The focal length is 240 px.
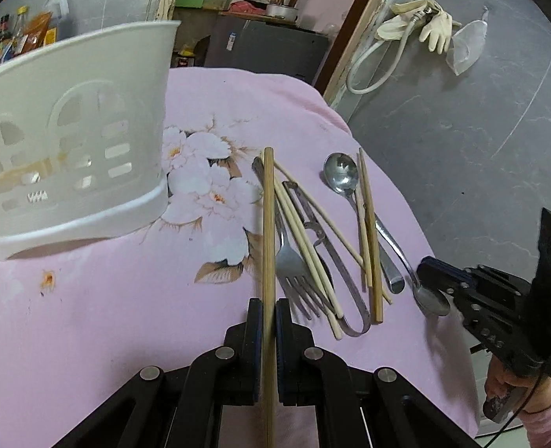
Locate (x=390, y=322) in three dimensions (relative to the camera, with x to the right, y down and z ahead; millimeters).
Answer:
(98, 81, 175)

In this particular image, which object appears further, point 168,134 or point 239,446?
point 168,134

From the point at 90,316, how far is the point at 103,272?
31mm

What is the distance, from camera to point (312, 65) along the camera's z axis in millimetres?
1122

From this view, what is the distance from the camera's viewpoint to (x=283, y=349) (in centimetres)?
8.0

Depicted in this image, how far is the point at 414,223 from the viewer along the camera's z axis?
27.9 cm

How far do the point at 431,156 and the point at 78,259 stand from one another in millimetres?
917

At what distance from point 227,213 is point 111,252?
0.313 ft

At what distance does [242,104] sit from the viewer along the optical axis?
0.334 m

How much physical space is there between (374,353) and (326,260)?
0.085 m

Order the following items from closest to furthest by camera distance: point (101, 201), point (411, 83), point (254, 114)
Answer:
point (101, 201) → point (254, 114) → point (411, 83)

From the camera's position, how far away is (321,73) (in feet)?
3.055

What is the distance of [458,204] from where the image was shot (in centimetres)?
61.5

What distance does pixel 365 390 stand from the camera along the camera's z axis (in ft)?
0.194

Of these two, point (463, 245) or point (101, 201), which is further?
point (463, 245)

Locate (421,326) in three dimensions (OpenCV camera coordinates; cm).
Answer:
(14.0, 9.3, 18.2)

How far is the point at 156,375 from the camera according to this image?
0.058 metres

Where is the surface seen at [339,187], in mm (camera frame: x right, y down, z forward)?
(68, -39, 247)

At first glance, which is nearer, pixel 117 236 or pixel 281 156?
pixel 117 236

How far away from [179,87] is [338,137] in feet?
0.867

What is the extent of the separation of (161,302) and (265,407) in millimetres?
87

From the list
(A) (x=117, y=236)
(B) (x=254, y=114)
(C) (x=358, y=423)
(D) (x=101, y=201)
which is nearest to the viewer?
(C) (x=358, y=423)

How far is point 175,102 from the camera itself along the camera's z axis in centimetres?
28.8
